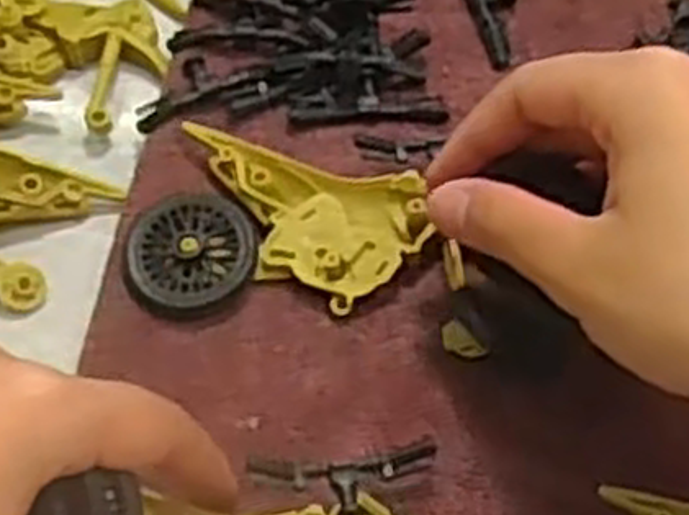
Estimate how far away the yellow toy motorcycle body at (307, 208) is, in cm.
36.9
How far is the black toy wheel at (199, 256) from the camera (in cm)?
36.5
